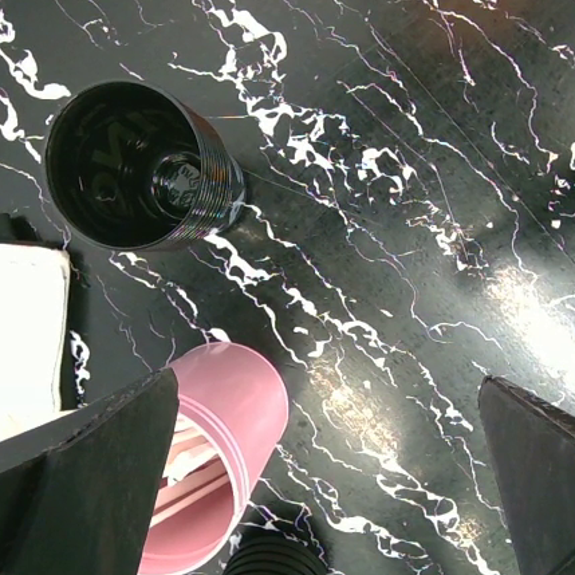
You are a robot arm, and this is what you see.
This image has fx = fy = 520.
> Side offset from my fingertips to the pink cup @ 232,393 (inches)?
Left: 2.6 inches
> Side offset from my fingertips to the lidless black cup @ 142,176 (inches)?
Left: 5.2 inches
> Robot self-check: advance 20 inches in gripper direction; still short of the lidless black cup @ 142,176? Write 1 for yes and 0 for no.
0
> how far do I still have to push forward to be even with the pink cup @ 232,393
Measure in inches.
3.8 inches
